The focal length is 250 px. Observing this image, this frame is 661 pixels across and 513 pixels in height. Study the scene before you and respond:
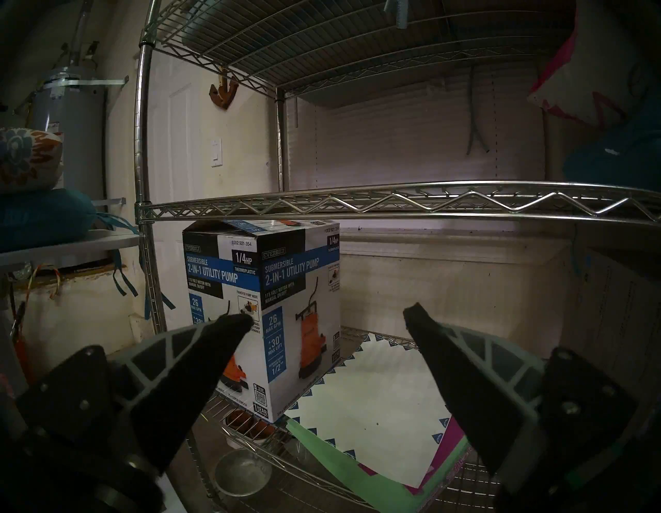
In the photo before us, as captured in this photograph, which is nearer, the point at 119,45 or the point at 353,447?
the point at 353,447

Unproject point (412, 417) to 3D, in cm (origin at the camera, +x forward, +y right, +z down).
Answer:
(36.4, 13.4, 26.2)

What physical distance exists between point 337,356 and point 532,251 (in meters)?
0.559

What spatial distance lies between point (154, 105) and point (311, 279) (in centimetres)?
157.7

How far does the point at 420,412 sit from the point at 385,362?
139mm

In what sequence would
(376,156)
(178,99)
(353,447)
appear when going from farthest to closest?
1. (178,99)
2. (376,156)
3. (353,447)

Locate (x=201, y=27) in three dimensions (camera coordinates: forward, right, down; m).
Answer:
(0.409, -0.250, -0.444)

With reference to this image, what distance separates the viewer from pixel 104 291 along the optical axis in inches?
60.94

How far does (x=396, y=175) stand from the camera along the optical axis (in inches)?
30.60

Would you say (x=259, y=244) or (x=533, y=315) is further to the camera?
(x=533, y=315)

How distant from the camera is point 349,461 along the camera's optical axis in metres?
0.303

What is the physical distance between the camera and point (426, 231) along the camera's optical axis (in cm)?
69.9

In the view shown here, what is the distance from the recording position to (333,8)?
15.41 inches

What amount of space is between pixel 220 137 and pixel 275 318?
925mm

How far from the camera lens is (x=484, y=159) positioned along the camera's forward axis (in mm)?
643

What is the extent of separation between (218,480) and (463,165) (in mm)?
1143

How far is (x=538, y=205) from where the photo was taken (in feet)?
0.520

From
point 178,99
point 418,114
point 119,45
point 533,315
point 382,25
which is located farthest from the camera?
point 119,45

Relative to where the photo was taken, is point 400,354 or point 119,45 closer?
point 400,354

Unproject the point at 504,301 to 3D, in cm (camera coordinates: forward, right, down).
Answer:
(62.7, 47.8, 13.5)

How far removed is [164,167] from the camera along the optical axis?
130.0 centimetres

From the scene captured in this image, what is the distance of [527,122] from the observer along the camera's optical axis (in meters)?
0.566

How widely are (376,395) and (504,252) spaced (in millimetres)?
493
